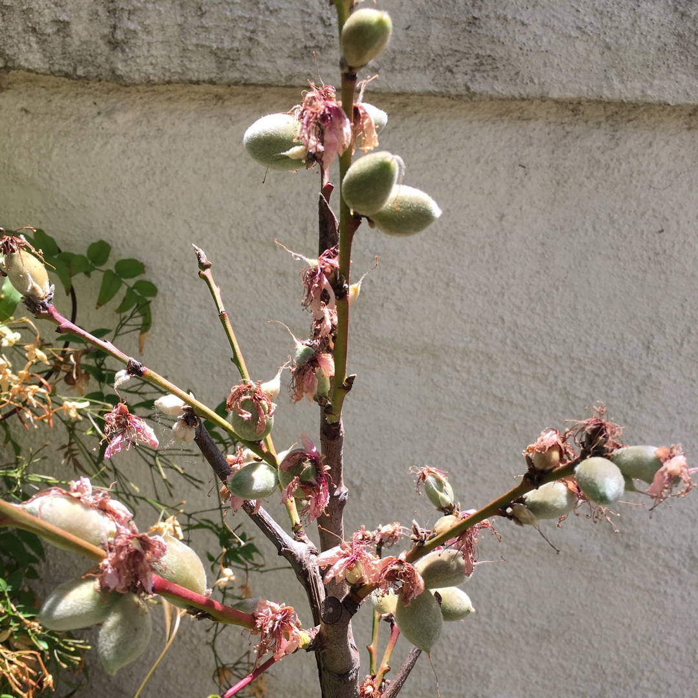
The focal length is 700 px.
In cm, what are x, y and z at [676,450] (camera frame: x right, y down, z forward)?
(14, 4, 30)

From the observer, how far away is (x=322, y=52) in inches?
31.5

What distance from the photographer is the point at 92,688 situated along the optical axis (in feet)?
3.05

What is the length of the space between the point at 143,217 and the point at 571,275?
21.3 inches

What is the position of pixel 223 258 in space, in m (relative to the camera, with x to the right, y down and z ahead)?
(-0.16, -0.12, 0.90)

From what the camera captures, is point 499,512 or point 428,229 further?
point 428,229

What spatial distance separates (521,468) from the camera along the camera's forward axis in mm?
881

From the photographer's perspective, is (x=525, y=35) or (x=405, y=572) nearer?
(x=405, y=572)

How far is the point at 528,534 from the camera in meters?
0.88

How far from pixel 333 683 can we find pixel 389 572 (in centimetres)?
15

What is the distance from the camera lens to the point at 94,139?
0.88 meters

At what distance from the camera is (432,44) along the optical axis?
80 centimetres

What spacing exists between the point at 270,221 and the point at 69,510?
2.07 feet

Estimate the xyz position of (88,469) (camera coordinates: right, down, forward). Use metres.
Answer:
(-0.34, 0.16, 0.92)

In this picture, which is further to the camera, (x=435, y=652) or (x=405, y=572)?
(x=435, y=652)

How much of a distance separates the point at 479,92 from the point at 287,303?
1.12 feet

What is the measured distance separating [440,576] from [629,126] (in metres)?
0.66

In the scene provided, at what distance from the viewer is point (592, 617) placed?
2.83 ft

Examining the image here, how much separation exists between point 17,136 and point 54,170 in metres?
0.06

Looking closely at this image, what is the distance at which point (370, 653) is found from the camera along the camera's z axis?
1.78ft

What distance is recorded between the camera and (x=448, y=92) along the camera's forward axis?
0.80m
